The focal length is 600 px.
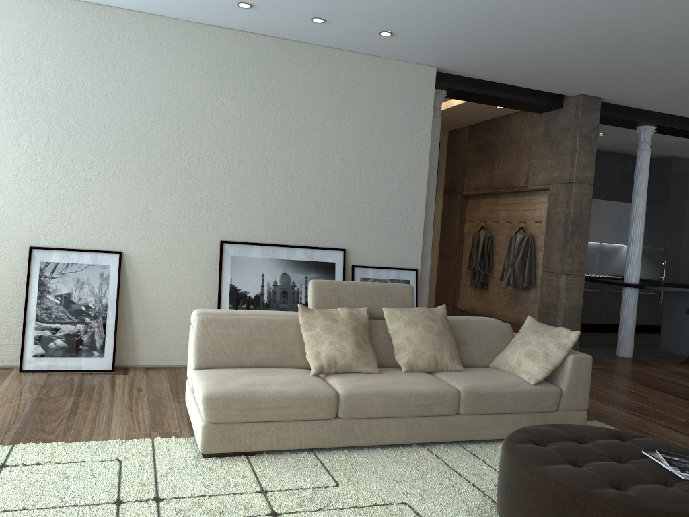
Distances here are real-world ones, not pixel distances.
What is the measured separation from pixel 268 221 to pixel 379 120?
1.47m

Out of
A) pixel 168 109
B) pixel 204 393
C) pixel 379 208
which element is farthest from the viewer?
pixel 379 208

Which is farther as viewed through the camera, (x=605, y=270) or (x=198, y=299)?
(x=605, y=270)

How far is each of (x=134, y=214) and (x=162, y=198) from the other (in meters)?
0.27

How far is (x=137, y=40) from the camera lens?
498cm

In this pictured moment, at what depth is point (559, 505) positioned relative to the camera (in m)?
2.35

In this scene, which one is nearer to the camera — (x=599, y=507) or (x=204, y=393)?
(x=599, y=507)

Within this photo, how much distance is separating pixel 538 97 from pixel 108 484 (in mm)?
5821

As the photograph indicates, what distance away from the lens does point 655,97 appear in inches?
254

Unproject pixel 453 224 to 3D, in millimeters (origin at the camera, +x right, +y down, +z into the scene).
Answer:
(1639, -509, 8946)

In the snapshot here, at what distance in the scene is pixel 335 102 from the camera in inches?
220

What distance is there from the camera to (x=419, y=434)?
3602mm

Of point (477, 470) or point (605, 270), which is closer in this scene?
point (477, 470)

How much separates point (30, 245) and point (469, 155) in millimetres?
5943

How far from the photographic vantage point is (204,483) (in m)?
2.89

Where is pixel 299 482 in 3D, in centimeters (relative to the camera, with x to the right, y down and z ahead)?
(-22, 112, 298)

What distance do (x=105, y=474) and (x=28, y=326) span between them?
7.66 ft

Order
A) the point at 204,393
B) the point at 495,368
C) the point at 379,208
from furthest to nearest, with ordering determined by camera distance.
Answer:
the point at 379,208
the point at 495,368
the point at 204,393

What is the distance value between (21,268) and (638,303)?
9.06m

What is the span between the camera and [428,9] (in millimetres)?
4469

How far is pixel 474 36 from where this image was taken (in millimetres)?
4956

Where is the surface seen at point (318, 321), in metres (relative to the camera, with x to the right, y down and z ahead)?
(-0.17, 0.41, 3.87)

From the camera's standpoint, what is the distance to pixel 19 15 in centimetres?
469
